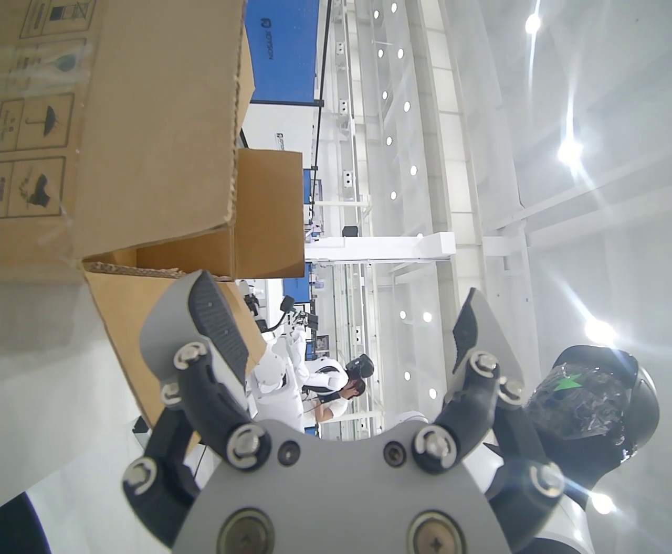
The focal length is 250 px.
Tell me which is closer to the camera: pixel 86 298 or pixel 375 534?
pixel 375 534

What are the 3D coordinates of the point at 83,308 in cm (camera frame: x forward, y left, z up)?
(29.9, 32.9, -4.1)

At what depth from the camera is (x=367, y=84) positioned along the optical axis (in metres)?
6.38

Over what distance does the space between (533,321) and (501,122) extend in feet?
11.16

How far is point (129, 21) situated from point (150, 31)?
3.0cm

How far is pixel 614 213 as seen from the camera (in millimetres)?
2947

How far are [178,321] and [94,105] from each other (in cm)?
13.2

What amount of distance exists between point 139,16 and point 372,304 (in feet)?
22.47

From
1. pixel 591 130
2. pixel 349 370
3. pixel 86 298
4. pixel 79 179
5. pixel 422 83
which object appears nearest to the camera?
pixel 79 179

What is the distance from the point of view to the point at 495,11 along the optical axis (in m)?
3.78

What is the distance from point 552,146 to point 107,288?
4991mm

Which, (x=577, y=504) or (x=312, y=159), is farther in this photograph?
(x=312, y=159)

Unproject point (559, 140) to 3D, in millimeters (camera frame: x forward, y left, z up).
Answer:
(3366, -3092, 1944)

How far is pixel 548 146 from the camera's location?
3.51 metres

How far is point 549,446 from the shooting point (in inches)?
14.66

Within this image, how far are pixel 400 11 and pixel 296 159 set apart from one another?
25.390 feet

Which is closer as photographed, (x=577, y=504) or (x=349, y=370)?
(x=577, y=504)

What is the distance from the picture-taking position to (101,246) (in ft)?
0.36

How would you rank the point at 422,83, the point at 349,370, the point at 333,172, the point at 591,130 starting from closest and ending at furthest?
the point at 349,370, the point at 591,130, the point at 422,83, the point at 333,172

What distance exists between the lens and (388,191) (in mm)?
6458

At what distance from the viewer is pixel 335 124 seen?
627.2 cm

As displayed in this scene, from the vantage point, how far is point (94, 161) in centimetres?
11.4

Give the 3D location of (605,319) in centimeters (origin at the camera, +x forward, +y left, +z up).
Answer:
(313.3, -352.2, -58.5)
